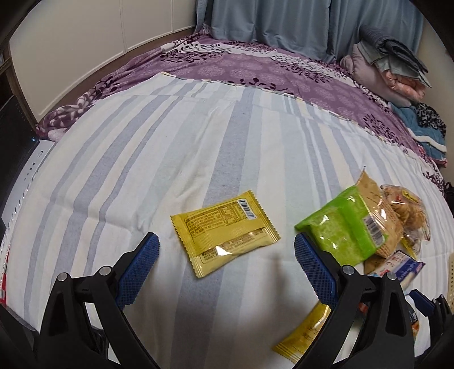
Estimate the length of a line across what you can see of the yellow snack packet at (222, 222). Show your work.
True span ≈ 4.8 cm
Edge pixels: (214, 204), (238, 256)
Span in the image = √((238 - 214)² + (256 - 204)²) = 57 px
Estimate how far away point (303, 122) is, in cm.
27.9
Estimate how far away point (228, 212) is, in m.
0.147
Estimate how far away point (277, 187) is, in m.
0.180
